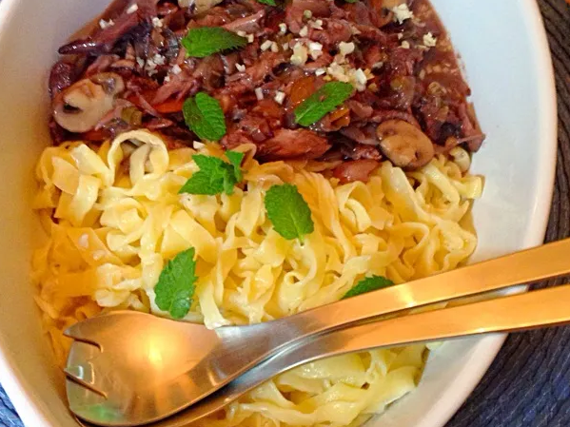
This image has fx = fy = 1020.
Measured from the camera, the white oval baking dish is 424 mm away.
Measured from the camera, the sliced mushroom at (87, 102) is 443 mm away.
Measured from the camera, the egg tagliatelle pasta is 423 mm away.
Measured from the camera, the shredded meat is 452 mm away.
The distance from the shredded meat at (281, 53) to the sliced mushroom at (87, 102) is 88 mm.
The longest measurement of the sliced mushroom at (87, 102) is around 34 mm.
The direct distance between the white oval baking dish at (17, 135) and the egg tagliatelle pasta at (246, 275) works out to 112 mm.
